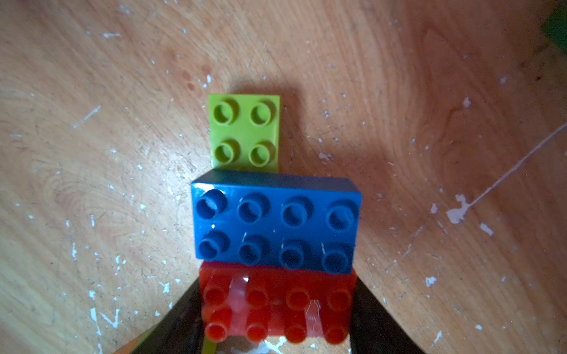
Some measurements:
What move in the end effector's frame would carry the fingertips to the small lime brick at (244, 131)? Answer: Move 0.016 meters to the left, 0.064 meters up and 0.024 meters forward.
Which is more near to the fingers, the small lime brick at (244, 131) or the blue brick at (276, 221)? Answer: Should be the blue brick.
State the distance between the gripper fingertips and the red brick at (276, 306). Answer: About 0.016 meters from the red brick at (276, 306).
